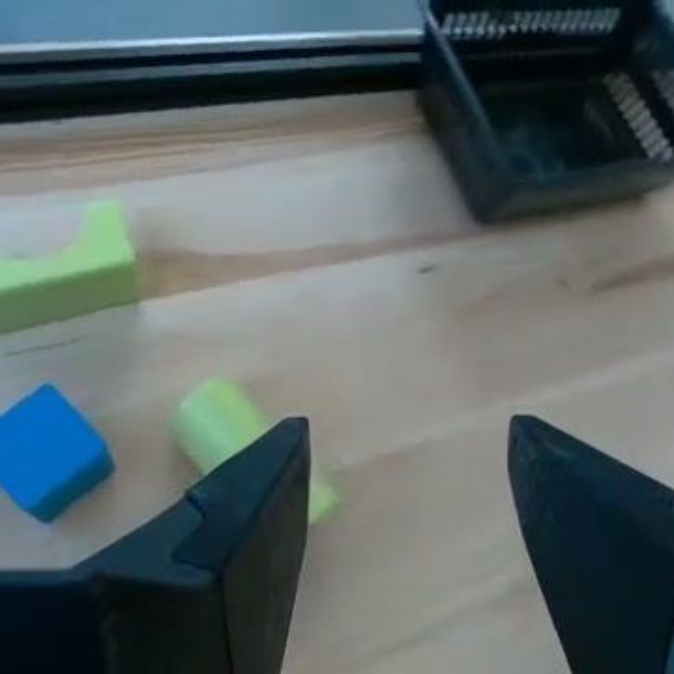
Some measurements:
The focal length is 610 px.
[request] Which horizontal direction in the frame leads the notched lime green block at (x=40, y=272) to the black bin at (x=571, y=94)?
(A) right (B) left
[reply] (A) right
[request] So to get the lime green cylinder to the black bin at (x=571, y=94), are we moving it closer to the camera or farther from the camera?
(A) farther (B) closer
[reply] (A) farther
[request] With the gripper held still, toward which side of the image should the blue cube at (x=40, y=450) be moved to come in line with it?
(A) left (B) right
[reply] (B) right
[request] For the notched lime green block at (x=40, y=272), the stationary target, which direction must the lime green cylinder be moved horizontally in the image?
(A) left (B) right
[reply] (A) left
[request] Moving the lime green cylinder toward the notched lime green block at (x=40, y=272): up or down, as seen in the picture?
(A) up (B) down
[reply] (A) up
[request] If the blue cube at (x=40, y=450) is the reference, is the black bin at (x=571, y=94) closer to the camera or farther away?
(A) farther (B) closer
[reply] (A) farther
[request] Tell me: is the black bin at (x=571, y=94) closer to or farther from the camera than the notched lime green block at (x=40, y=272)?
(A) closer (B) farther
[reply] (B) farther
